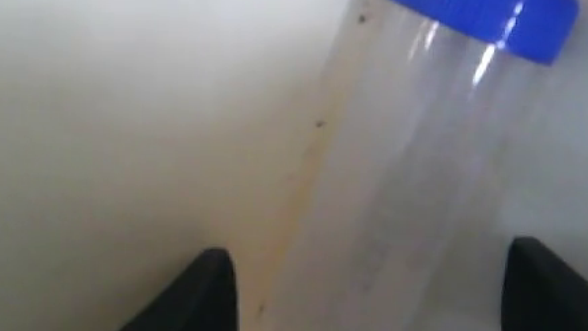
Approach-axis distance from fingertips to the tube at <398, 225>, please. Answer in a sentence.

Along the gripper's pointing direction, the tube at <398, 225> lies ahead of the fingertips by 0.6 in.

